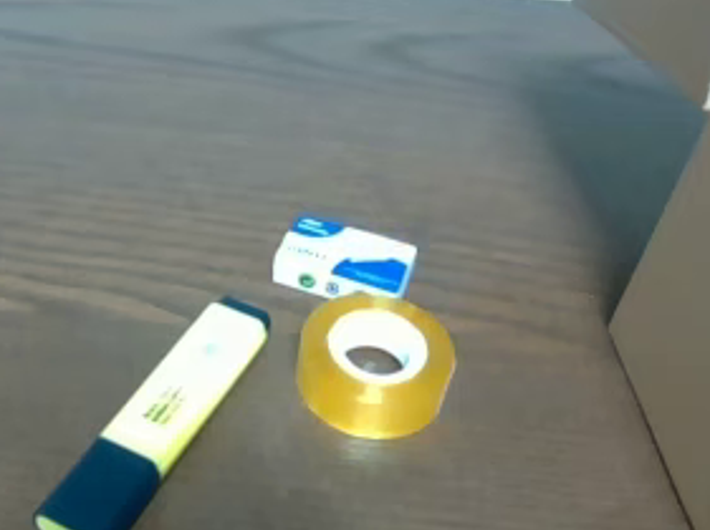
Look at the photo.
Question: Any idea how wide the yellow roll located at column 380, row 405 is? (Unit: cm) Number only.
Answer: 5

